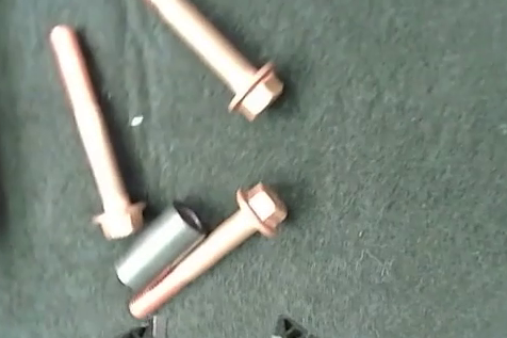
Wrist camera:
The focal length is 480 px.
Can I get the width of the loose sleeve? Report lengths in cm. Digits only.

1.7

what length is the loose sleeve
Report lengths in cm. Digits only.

3.7

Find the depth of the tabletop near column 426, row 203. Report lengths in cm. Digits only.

16.8

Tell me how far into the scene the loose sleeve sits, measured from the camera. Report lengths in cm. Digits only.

16.6

